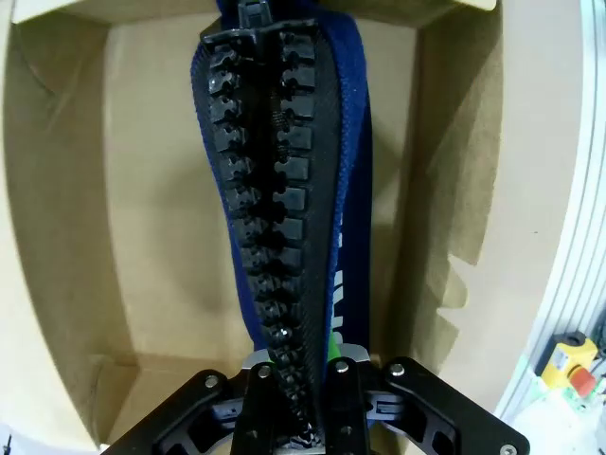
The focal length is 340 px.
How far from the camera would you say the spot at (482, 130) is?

11.1 centimeters

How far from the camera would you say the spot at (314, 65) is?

7.1 centimeters

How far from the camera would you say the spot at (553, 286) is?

38.7 centimeters

